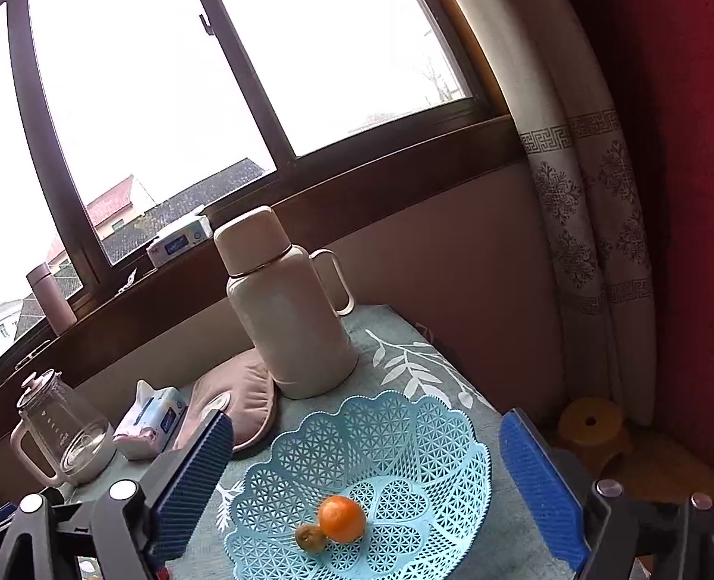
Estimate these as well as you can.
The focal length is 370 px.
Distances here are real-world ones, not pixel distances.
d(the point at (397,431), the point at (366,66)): 0.812 meters
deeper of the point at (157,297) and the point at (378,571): the point at (157,297)
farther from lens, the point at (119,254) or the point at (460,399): the point at (119,254)
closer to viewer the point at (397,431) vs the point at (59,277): the point at (397,431)
